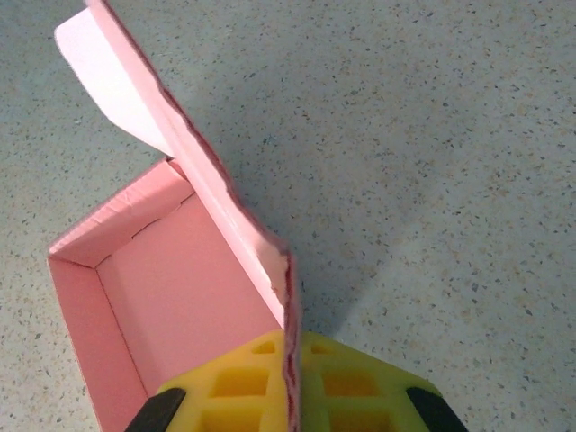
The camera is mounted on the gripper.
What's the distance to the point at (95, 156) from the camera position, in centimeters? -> 29.9 cm.
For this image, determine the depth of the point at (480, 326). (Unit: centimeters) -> 19.1 cm.
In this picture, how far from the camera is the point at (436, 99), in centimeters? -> 23.9 cm.
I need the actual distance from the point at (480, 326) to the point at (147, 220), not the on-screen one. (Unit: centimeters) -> 22.2 cm.
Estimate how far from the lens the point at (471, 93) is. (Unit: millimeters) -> 234 mm.
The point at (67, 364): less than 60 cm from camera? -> Yep.
